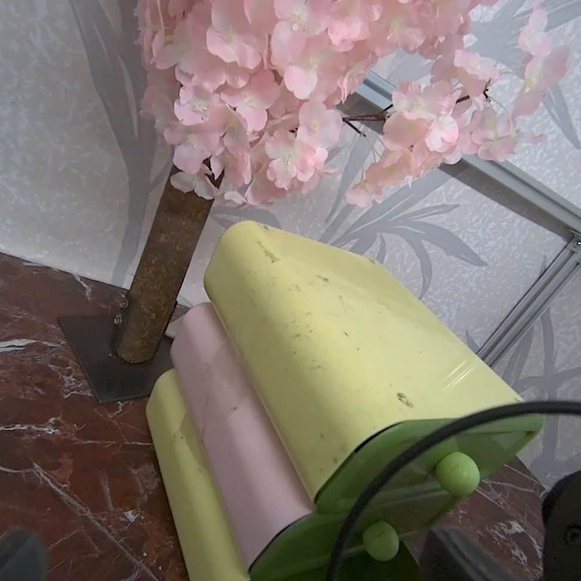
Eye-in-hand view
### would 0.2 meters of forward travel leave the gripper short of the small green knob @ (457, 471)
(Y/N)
N

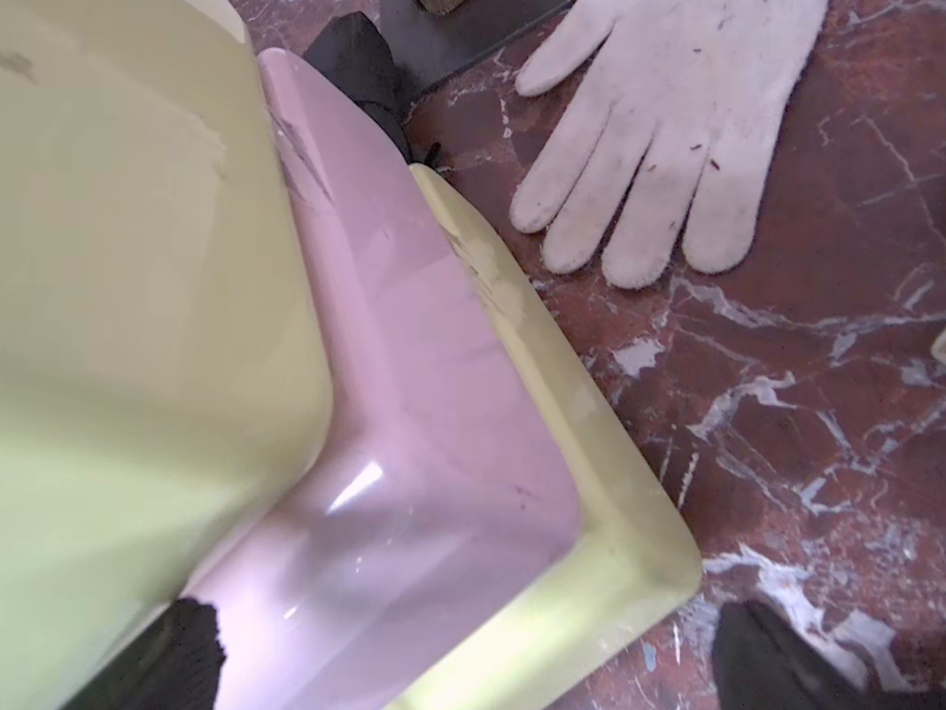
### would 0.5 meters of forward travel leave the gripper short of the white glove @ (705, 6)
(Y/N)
N

